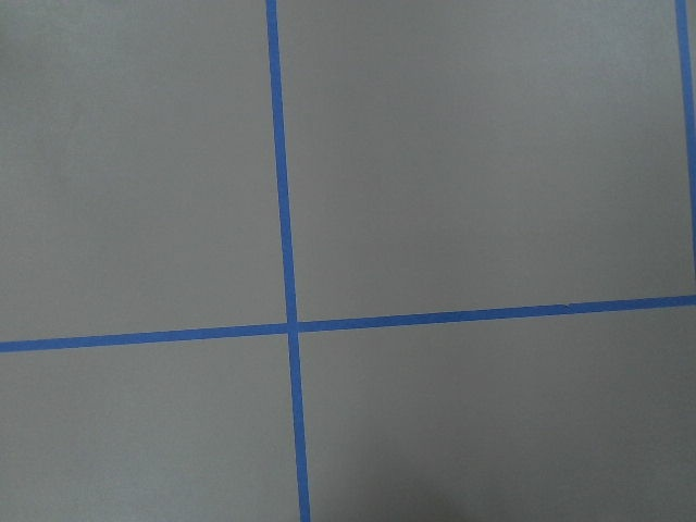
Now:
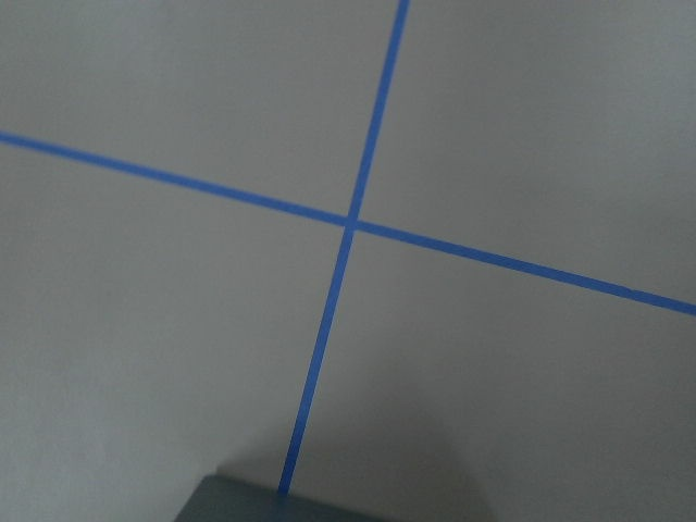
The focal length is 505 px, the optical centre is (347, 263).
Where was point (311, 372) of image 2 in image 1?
[300, 478]
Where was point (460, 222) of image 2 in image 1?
[392, 294]
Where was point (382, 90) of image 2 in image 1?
[281, 196]
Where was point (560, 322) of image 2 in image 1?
[513, 356]
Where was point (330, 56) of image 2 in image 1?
[222, 178]
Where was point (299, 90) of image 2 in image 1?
[204, 219]
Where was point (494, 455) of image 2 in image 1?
[492, 497]
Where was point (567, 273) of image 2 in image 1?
[504, 309]
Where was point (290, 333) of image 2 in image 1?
[269, 448]
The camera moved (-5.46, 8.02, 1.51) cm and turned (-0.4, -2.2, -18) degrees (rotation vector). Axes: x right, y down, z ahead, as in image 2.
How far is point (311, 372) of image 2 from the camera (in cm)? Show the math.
Match in image 1: (300, 478)
Lens distortion: small
With the camera's turn undone = (300, 478) rotated by (0.4, 2.2, 18) degrees = (256, 451)
Shift in y = 451 − 372 = 79 px
Pixels from centre = 451 − 263 = 188 px
Depth = (focal length × move down − pixels from centre × move ahead) ÷ shift = (505 × 8.02 − 188 × 1.51) ÷ 79 = (4050.1 − 283.88) ÷ 79 = 3766.22 ÷ 79 = 47.7 cm
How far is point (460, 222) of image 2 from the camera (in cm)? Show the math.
Match in image 1: (392, 294)
Lens distortion: small
With the camera's turn undone = (392, 294) rotated by (0.4, 2.2, 18) degrees = (400, 306)
Shift in y = 306 − 222 = 84 px
Pixels from centre = 306 − 263 = 43 px
Depth = (focal length × move down − pixels from centre × move ahead) ÷ shift = (505 × 8.02 − 43 × 1.51) ÷ 84 = (4050.1 − 64.93) ÷ 84 = 3985.17 ÷ 84 = 47.4 cm
